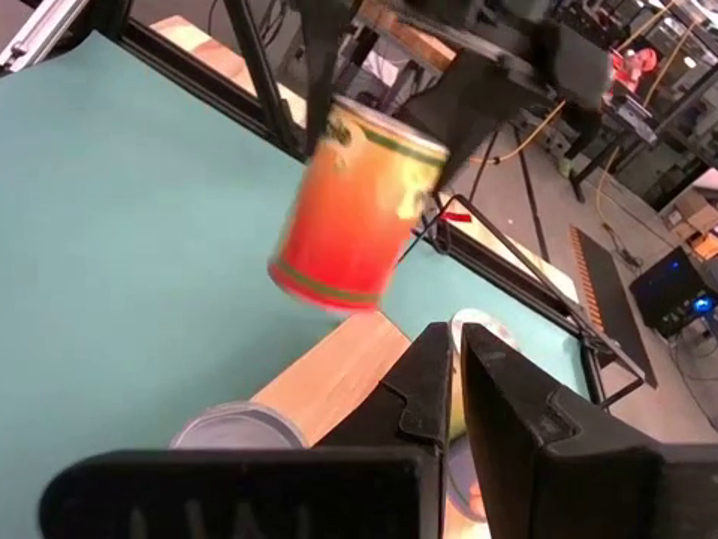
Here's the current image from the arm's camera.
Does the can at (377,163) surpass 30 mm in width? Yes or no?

yes

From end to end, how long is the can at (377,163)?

98 mm

